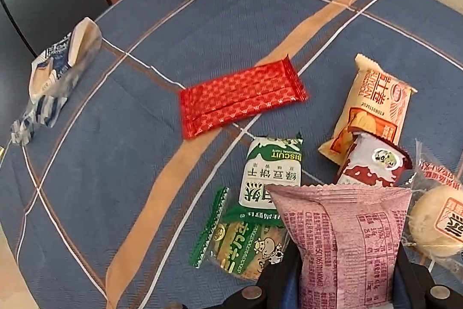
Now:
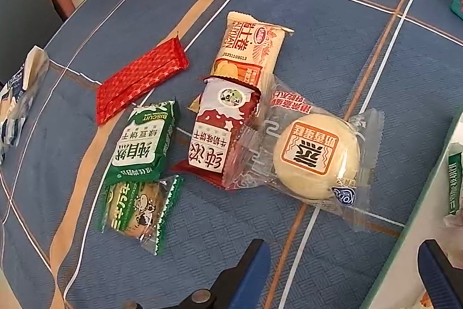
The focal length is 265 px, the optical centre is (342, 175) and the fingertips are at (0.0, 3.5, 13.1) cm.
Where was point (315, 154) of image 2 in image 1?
[462, 226]
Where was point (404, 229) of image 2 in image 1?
out of view
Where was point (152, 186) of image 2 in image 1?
[280, 231]
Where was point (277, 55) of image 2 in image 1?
[405, 114]
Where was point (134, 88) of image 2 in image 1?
[237, 107]
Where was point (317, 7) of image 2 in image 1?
[426, 64]
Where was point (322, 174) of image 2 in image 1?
out of view
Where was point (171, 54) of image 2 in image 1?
[284, 80]
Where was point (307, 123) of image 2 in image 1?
[458, 200]
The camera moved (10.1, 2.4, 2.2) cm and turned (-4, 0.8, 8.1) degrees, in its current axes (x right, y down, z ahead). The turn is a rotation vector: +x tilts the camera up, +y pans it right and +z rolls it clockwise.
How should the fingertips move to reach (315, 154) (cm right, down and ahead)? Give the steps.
In image 1: (462, 226)
Lens distortion: too large to triangulate
Depth ≈ 15.2 cm
Right of the camera = (x - centre x) * depth / focal length = (315 - 342) * 15.2 / 265 = -1.5 cm
Down from the camera = (y - centre y) * depth / focal length = (154 - 175) * 15.2 / 265 = -1.2 cm
From the fingertips = (right, down, depth) - fingertips = (-1.5, -1.2, 15.2) - (0.0, 3.5, 13.1) = (-1.5, -4.7, 2.1) cm
Is that point where the fingertips would close? no
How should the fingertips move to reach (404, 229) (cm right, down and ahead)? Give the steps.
In image 1: out of view, so can't triangulate
Depth ≈ 17.1 cm
Right of the camera ≈ 4.2 cm
Down from the camera ≈ 3.6 cm
From the fingertips = (right, down, depth) - fingertips = (4.2, 3.6, 17.1) - (0.0, 3.5, 13.1) = (4.2, 0.1, 4.0) cm
Is that point where the fingertips would close? no
